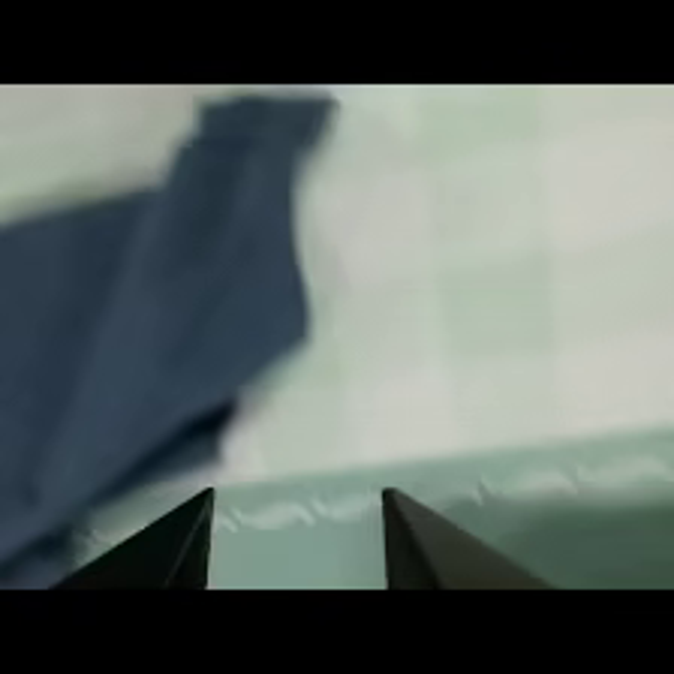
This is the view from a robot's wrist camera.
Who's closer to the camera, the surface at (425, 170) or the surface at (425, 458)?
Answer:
surface at (425, 170)
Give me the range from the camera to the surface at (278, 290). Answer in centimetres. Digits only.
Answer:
27.8
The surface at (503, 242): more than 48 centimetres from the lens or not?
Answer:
no
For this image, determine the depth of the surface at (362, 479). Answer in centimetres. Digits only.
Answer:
30.3
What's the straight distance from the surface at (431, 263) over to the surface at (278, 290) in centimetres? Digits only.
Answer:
6.1
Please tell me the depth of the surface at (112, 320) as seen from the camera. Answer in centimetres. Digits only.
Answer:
28.9
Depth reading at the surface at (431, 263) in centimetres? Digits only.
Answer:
26.6
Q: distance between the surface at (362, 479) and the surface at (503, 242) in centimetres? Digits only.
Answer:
11.6
